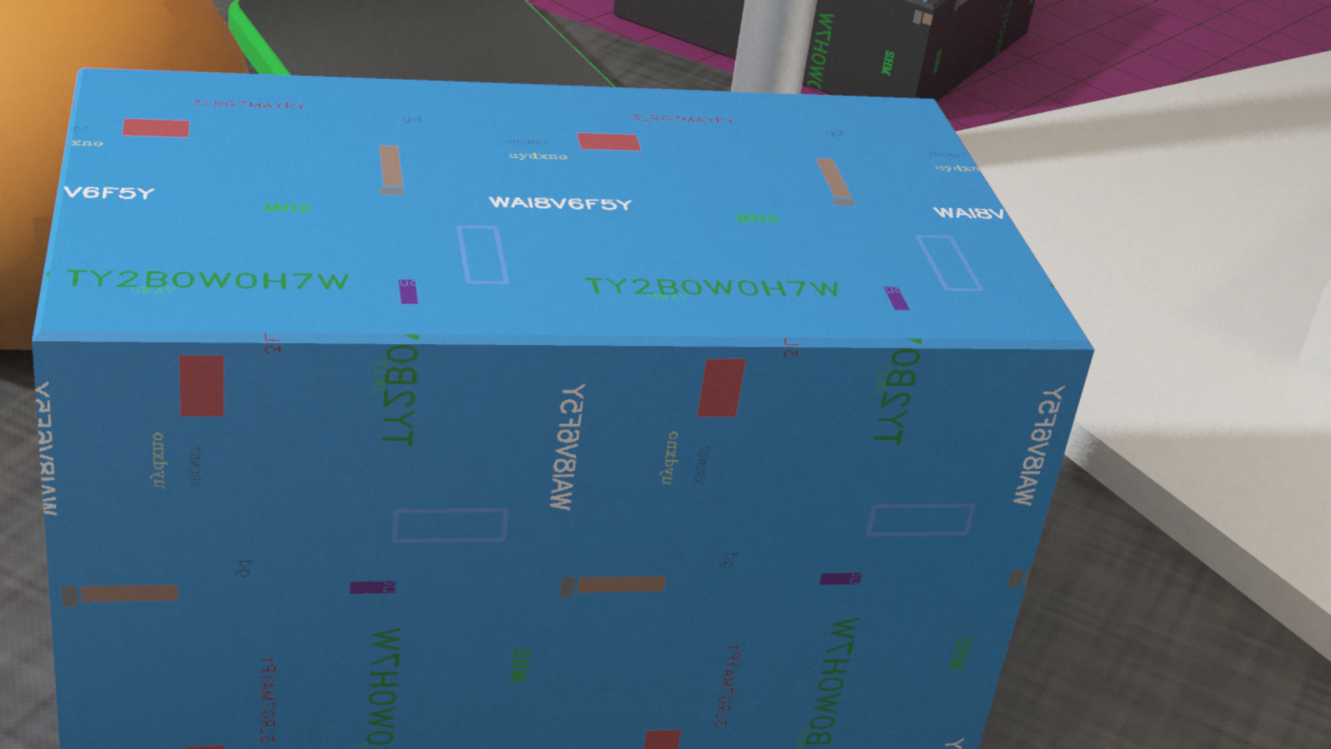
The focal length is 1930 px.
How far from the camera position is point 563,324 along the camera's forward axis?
216 mm

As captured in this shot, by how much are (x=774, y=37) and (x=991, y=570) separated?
157mm

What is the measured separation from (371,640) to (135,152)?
6.6 cm

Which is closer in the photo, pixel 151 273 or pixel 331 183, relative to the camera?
pixel 151 273

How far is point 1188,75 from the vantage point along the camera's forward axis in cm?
49.0

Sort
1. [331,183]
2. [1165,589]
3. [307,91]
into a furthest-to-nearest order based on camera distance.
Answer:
[1165,589]
[307,91]
[331,183]

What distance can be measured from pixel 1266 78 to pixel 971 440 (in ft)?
0.908

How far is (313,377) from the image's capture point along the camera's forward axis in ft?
0.692

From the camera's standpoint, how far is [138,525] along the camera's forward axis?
0.715 ft

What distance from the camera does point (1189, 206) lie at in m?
0.409

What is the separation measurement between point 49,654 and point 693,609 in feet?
0.304

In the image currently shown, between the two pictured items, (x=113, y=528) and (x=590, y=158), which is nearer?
(x=113, y=528)

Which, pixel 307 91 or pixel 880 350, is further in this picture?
pixel 307 91

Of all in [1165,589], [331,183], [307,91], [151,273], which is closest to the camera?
[151,273]

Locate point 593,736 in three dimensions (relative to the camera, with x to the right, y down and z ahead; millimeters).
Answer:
(-9, 47, 249)

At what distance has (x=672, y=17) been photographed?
0.467 metres

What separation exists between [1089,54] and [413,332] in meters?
0.322

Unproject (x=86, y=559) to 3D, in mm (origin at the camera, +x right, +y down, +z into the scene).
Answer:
(-66, 21, 219)

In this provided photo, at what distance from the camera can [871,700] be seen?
254mm

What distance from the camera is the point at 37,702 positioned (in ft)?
0.848

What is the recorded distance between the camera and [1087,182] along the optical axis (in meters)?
0.412

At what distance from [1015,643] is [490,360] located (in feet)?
0.381

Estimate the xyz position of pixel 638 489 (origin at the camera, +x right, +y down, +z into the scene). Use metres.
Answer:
(-0.003, 0.013, 0.227)
